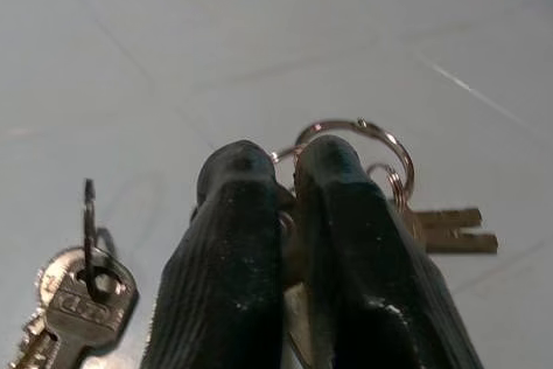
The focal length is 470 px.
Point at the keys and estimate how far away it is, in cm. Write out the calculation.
Pixel: (76, 303)
Edges: (39, 305), (119, 343)
Apparent span = sqrt((119 - 39)^2 + (343 - 305)^2) = 89 px
Actual span: about 2.1 cm
Depth = focal length * actual span / apparent span = 470 * 2.1 / 89 = 11.1 cm
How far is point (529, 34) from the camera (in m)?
0.251
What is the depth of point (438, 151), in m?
0.171
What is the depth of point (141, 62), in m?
0.188
